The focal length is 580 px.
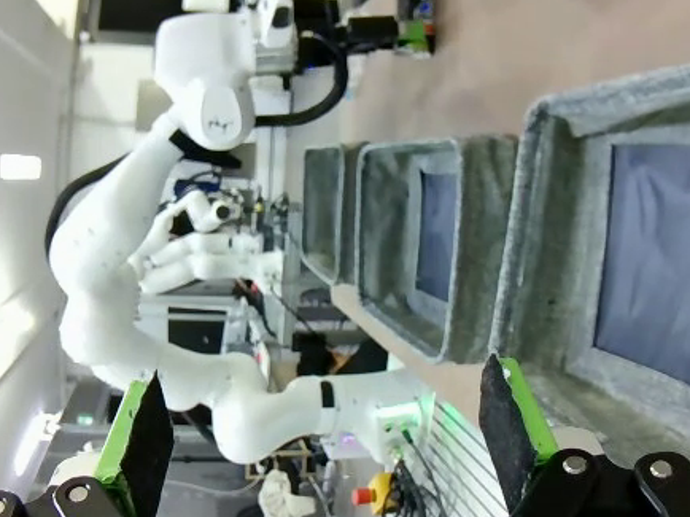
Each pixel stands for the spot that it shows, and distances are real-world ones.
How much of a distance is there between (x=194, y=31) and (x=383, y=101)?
0.380 m

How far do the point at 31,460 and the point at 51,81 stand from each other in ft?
11.374

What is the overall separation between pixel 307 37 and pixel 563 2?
33.1 cm

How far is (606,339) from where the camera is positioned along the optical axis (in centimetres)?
41.7

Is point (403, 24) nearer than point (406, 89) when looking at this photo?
Yes

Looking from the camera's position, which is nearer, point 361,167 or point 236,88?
point 236,88

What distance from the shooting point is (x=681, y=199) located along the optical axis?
13.58 inches

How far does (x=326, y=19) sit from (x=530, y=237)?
41.7 cm

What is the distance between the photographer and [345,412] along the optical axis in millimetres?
1059

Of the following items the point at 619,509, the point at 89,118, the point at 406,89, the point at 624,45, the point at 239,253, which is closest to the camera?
the point at 619,509

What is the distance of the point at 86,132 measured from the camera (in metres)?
5.751

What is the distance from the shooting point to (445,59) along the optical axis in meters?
0.715

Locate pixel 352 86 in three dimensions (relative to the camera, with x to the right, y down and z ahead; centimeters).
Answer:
(1.6, -33.7, 111.0)

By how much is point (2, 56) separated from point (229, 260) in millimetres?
2590

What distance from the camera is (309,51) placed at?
2.284 ft

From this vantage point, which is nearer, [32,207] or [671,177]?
[671,177]

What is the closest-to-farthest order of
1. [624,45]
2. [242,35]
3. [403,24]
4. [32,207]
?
[624,45], [242,35], [403,24], [32,207]

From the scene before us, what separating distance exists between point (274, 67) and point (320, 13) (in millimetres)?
94

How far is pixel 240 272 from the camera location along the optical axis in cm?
271.6

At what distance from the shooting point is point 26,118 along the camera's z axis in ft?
13.823

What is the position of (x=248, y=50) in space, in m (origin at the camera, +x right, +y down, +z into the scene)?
(-0.114, -0.250, 0.662)

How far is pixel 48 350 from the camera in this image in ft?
16.286

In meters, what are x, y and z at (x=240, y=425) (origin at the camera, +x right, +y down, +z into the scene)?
(-0.177, 0.290, 0.967)
